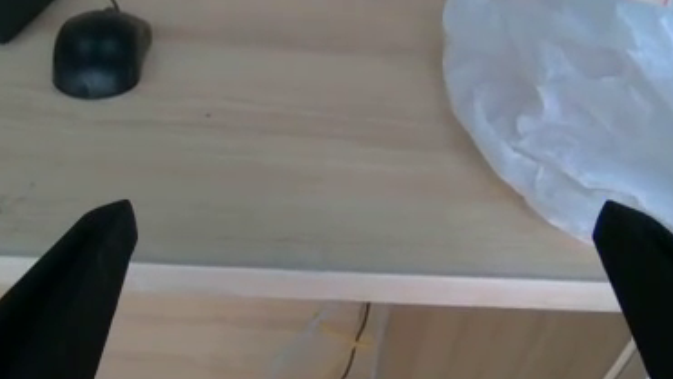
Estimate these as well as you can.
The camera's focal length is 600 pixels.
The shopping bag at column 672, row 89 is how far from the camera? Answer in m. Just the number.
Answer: 0.248
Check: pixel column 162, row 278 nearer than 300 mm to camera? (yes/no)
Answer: Yes.
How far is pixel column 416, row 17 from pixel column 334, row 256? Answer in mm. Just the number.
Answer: 284
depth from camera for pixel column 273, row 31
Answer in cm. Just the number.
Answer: 44.1
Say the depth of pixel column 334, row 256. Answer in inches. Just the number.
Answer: 10.4
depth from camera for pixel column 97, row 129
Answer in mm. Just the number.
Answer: 326
